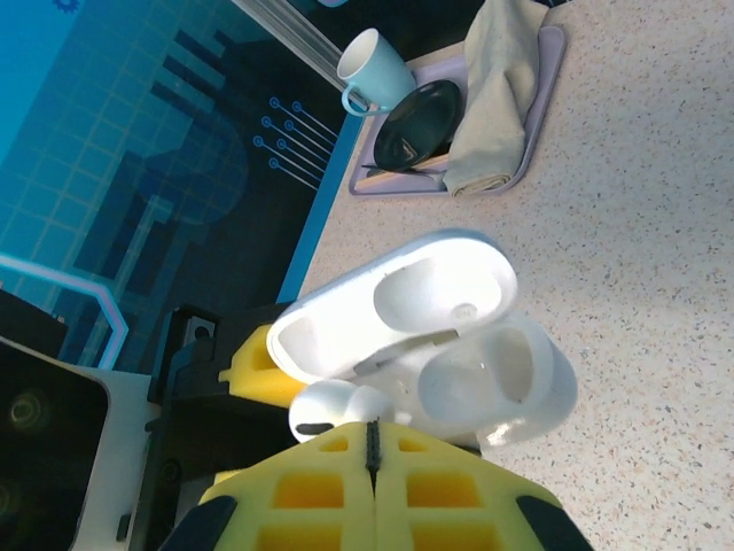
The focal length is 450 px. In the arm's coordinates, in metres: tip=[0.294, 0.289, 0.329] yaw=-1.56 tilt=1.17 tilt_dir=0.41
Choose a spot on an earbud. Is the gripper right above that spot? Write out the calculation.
Earbud: at (338, 408)
Where the gripper would land: (709, 519)
Error right in the picture ≈ -0.009 m
Error up in the picture ≈ 0.009 m
Picture right, in the arm's axes = (cos(yaw), sin(yaw)) = (cos(-1.56), sin(-1.56)) = (0.011, -1.000)
Picture up, in the arm's axes = (-sin(yaw), cos(yaw)) = (1.000, 0.011)
Move = error right · picture right + error up · picture up = -0.009 · (0.011, -1.000) + 0.009 · (1.000, 0.011) = (0.009, 0.009) m
New position = tip + move = (0.294, 0.289) + (0.009, 0.009) = (0.303, 0.298) m
Length of the move = √(0.009² + 0.009²) = 0.013 m
Lined up (within 0.02 m)? 0.013 < 0.02, so yes
